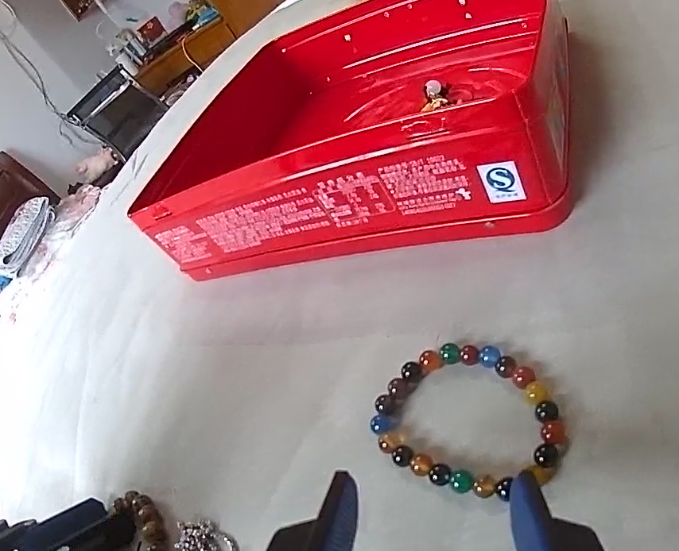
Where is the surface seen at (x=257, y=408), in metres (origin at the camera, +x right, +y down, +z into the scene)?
(-0.039, 0.060, 0.217)

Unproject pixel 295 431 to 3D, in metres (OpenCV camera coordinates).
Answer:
(-0.020, 0.064, 0.197)

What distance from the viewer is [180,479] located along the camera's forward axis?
0.217 meters

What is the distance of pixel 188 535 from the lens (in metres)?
0.190

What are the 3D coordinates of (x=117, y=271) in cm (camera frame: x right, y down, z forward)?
(-21.1, -1.1, 42.9)

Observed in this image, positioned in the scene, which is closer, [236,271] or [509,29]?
[236,271]

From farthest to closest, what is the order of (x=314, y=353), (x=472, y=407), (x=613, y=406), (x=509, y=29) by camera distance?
(x=509, y=29), (x=314, y=353), (x=472, y=407), (x=613, y=406)

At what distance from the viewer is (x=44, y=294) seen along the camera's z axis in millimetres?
562

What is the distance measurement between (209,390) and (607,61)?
1.015 ft

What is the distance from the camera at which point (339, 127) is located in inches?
14.21

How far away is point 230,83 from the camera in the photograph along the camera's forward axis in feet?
1.233

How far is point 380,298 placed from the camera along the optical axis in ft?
0.721

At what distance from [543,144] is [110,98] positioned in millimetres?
2450

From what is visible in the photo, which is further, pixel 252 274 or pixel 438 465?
pixel 252 274

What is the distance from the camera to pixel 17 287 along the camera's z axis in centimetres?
188.8

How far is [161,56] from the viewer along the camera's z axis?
2460mm

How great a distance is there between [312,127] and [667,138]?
26.7cm

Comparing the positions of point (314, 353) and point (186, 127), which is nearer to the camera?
point (314, 353)

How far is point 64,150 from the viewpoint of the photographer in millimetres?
2644

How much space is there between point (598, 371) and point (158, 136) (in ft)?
2.294

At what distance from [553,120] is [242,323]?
0.186 meters

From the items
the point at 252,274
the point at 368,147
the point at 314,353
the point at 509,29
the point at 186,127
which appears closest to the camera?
the point at 368,147

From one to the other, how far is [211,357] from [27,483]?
0.740 ft
